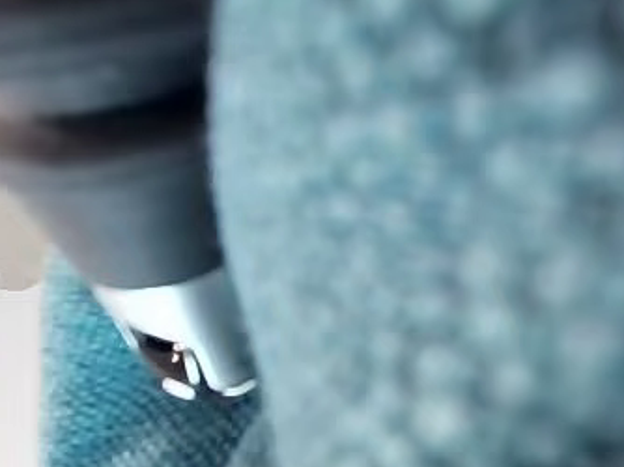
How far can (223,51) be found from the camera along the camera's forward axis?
6.3 centimetres

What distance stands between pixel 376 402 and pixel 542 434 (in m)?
0.017

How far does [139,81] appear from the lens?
0.067 metres

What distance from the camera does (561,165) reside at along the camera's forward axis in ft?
0.136

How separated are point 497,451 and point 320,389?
0.021 metres

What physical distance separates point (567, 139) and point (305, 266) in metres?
0.032

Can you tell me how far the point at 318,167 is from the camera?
0.059 meters

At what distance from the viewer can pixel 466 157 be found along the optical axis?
0.155 ft

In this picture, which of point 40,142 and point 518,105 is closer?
point 518,105

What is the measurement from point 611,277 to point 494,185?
1.2 cm

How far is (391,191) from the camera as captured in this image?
54 millimetres

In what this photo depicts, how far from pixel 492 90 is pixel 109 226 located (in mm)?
57

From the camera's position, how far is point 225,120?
6.6 centimetres

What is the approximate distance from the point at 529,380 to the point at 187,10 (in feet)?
0.173

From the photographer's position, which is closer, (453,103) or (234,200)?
(453,103)

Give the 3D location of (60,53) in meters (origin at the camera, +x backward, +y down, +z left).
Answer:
(-0.063, -0.020, 0.028)

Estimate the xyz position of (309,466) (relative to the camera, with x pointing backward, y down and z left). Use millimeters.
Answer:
(-69, 28, 0)

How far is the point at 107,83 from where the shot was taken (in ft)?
0.218

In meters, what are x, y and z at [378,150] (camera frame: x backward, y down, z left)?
(-0.053, -0.008, -0.006)

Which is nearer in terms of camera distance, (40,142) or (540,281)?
(540,281)

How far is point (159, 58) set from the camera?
66 millimetres
